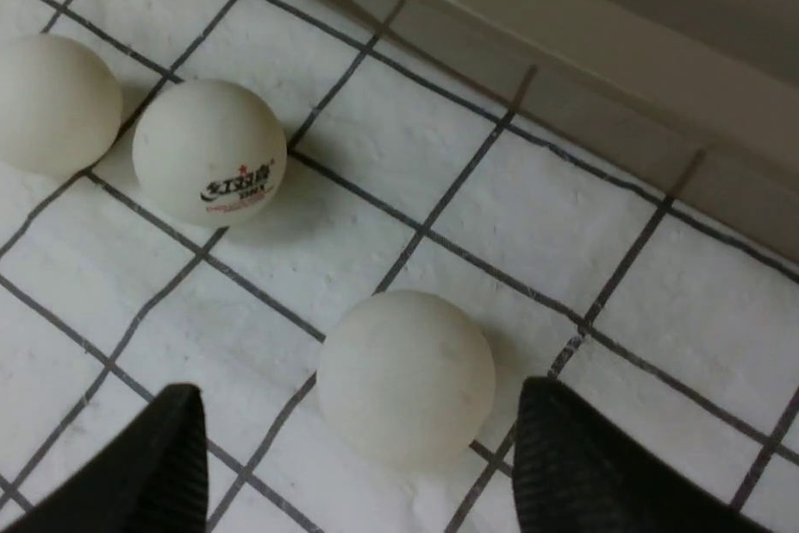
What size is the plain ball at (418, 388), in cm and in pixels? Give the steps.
Real size ≈ 3.8 cm
Opposite edges: (340, 322), (474, 437)
Size in pixels = sqrt((474 - 340)^2 + (437 - 322)^2) = 177 px
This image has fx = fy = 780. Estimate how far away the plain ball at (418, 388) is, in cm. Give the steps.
Depth = focal length * real size / size in pixels = 780 * 3.8 / 177 = 16.7 cm
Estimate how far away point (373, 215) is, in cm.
21.9
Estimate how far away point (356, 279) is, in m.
0.214
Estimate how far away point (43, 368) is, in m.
0.222
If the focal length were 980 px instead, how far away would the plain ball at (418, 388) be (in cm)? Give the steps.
Depth = focal length * real size / size in pixels = 980 * 3.8 / 177 = 21.0 cm
